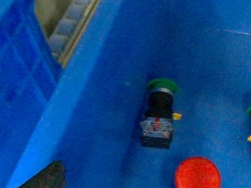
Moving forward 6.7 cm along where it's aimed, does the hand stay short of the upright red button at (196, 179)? Yes.
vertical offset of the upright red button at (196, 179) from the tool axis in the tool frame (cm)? Down by 11.3 cm.
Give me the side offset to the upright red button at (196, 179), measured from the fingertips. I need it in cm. Right by 2.4 cm.
